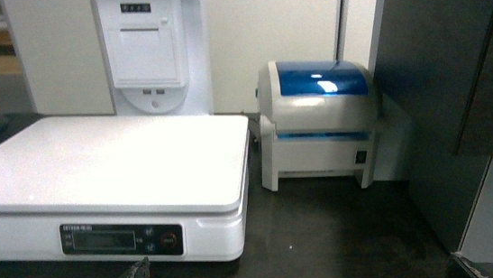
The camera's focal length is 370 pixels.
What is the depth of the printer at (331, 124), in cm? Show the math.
Physical size ≈ 16.2 cm
Endpoints: (260, 126), (376, 123)
Size in pixels = √((376 - 260)² + (126 - 123)²) = 116 px
Depth = focal length · physical size / size in pixels = 370 · 16.2 / 116 = 51.7 cm
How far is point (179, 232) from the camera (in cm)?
37.9
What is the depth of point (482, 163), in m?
0.332
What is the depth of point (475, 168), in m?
0.349
